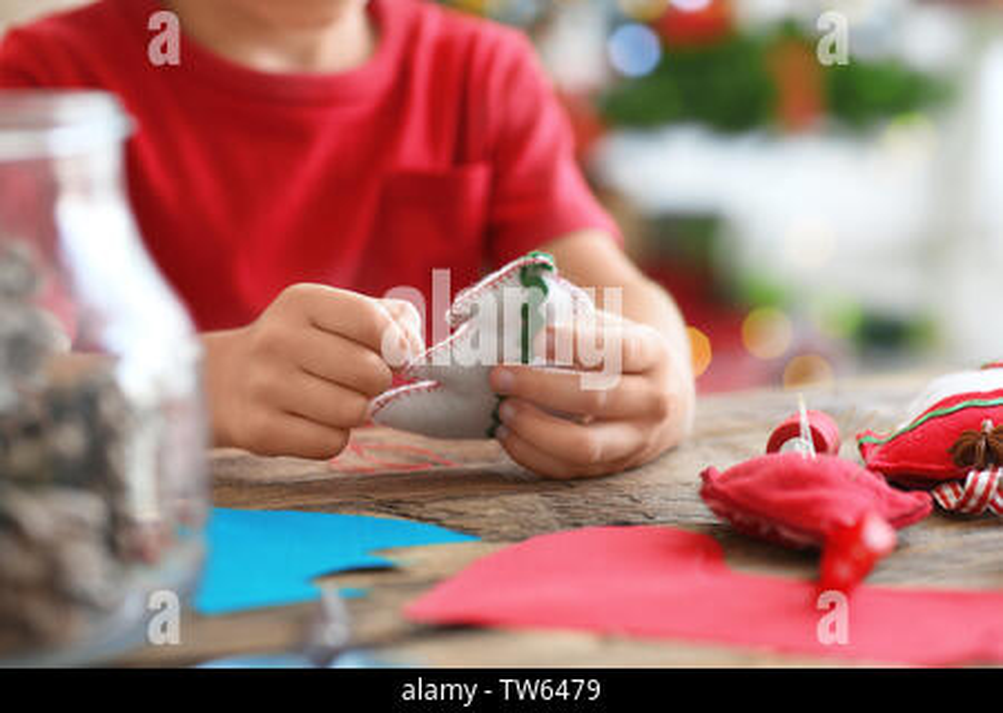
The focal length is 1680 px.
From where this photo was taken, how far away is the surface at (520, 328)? I'd say 25.7 inches.
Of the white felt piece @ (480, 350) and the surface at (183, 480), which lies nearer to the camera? That's the surface at (183, 480).
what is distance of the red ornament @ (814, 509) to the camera The depth is 22.7 inches.
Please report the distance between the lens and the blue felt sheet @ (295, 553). Estimated at 23.3 inches.
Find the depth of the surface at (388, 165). 38.8 inches, roughly.
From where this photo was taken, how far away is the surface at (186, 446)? It's about 21.1 inches away.
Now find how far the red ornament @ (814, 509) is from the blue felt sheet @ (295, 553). ~7.2 inches
